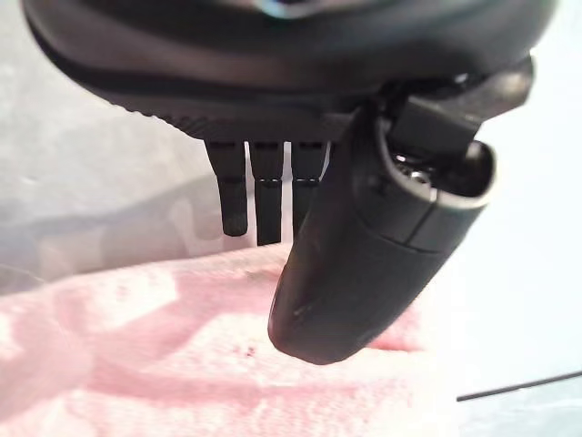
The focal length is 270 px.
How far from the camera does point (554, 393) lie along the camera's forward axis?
0.217 metres

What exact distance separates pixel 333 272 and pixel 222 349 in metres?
0.117

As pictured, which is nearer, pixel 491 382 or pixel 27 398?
pixel 27 398

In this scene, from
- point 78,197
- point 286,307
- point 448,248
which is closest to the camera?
point 448,248

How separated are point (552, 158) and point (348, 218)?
202mm

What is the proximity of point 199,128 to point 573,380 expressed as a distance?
0.324 m

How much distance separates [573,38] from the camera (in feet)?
0.529

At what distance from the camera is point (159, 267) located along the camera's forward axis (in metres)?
0.157

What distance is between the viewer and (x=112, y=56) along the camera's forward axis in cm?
5.3

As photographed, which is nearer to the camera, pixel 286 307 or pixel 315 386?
pixel 286 307

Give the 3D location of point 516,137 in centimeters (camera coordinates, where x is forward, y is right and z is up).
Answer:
(17.2, 14.2, 5.6)

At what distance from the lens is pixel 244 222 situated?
149mm

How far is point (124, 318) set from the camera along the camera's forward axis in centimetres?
15.5

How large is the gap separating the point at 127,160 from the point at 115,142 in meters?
0.012

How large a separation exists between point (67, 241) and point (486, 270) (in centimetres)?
28.0

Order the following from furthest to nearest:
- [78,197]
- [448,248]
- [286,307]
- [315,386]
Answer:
[78,197], [315,386], [286,307], [448,248]

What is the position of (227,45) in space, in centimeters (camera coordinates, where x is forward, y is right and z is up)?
(4.6, -1.1, 3.0)

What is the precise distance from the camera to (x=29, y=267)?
177mm

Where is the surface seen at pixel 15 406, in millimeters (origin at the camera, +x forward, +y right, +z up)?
(156, -161, -105)

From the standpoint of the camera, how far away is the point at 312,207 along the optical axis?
0.211 feet

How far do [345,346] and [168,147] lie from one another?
15.6cm

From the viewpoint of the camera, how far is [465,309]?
0.195m

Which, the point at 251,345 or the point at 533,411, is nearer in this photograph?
the point at 251,345
